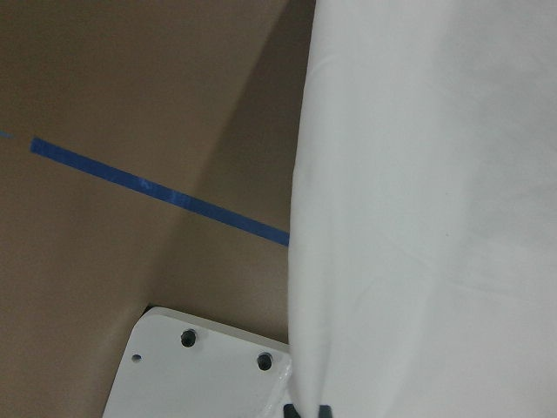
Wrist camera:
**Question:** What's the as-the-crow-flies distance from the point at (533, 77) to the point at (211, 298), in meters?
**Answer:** 0.290 m

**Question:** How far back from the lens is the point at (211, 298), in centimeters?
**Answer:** 30.6 cm

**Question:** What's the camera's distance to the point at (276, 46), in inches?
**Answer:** 10.6 in

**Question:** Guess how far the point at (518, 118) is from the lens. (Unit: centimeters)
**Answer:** 30.2 cm

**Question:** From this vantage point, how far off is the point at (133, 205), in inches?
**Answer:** 11.2 in

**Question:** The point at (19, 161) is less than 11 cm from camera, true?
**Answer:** No

